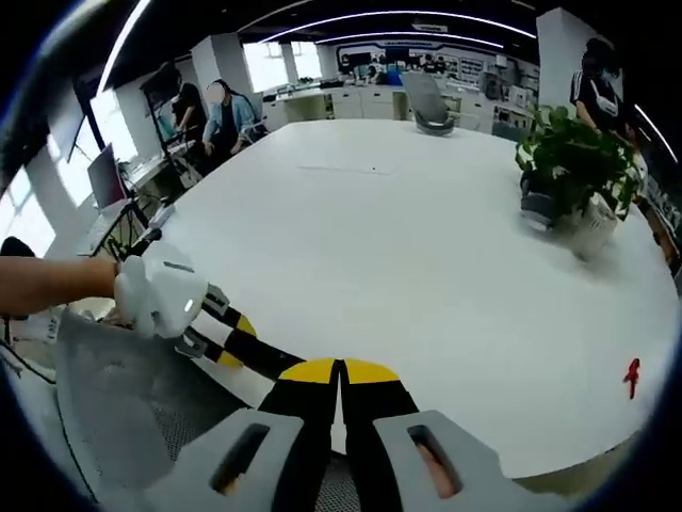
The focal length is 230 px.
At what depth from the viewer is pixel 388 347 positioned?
0.261 metres

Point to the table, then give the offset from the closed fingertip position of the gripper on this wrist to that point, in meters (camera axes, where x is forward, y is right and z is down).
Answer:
[405,256], offset (0.227, 0.096, -0.056)

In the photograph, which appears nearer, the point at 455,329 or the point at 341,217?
the point at 455,329

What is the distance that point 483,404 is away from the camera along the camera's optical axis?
184 mm

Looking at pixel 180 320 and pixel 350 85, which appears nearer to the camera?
pixel 180 320

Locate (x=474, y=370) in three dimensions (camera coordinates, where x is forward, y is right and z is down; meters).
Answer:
(0.216, 0.167, 0.141)

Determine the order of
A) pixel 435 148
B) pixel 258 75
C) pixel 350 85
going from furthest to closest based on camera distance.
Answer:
pixel 258 75
pixel 350 85
pixel 435 148

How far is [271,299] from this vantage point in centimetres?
33.5

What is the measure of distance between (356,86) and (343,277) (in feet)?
8.033

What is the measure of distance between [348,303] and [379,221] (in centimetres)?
18.2

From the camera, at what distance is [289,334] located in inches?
11.50

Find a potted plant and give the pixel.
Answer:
(575, 160)

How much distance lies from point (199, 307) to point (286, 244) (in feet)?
0.855

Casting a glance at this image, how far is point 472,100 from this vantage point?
1496 mm

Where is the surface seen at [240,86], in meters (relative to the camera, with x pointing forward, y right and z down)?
(2.760, -1.700, -2.911)

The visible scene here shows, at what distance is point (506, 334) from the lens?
0.234 meters

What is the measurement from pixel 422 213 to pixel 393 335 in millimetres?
255

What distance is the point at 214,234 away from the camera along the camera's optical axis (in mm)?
481

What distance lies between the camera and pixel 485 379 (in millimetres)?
204

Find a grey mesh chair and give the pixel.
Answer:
(107,416)
